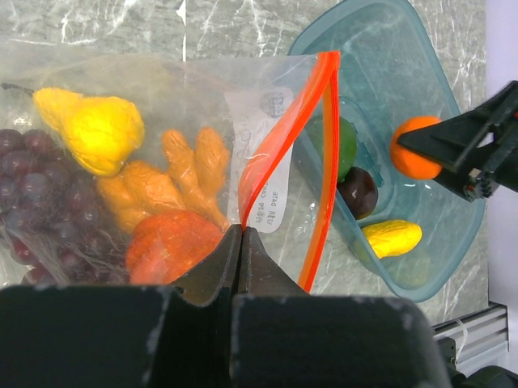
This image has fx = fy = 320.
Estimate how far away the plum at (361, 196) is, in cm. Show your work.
True span ≈ 5.9 cm
Edge pixels: (348, 172), (371, 212)
Span in pixels = √((371 - 348)² + (212 - 172)²) = 46 px
Distance from the camera = focal length × true span / span in pixels = 320 × 5.9 / 46 = 41.0 cm
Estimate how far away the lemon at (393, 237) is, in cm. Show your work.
True span ≈ 4.9 cm
Edge pixels: (390, 220), (397, 255)
Span in pixels = √((397 - 390)² + (255 - 220)²) = 36 px
Distance from the camera = focal length × true span / span in pixels = 320 × 4.9 / 36 = 43.6 cm
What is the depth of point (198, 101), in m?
0.328
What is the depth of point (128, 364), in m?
0.029
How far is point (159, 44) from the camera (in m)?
0.320
